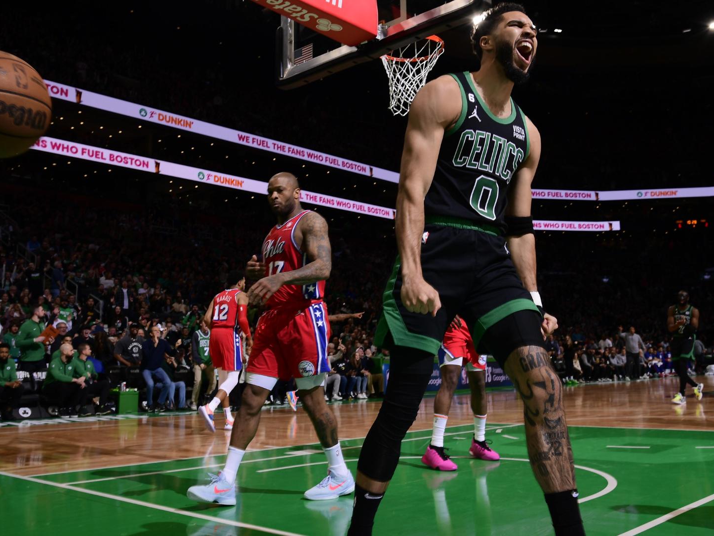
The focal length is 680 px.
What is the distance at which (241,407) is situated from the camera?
421 cm

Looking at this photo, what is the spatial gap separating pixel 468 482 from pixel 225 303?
4980 millimetres

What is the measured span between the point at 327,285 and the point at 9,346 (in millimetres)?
13034

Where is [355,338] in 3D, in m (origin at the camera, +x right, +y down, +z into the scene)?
(-0.02, 1.71, 16.56)

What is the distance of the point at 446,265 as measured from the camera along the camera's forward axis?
8.36ft

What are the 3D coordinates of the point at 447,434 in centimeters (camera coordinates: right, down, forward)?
(100, 183, 748)

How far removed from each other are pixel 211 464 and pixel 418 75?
9.73m

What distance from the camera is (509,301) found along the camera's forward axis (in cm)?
254

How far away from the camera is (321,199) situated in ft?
88.1

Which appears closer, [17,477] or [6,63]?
[6,63]

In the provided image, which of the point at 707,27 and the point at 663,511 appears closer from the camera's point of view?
the point at 663,511

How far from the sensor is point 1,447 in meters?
7.07

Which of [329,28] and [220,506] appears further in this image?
[329,28]

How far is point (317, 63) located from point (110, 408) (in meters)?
7.37

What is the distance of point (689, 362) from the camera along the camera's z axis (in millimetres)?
12077

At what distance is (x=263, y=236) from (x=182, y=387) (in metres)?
16.0

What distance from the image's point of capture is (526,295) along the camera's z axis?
2610mm

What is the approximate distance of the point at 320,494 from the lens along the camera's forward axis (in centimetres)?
412

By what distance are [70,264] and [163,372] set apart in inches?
305

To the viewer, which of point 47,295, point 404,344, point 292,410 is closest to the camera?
point 404,344

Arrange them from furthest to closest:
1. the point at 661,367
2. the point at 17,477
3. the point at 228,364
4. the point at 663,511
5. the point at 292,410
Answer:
the point at 661,367 → the point at 292,410 → the point at 228,364 → the point at 17,477 → the point at 663,511

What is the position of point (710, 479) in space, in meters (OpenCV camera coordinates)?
(2.34, 1.40, 4.40)

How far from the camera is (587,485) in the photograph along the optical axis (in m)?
4.31
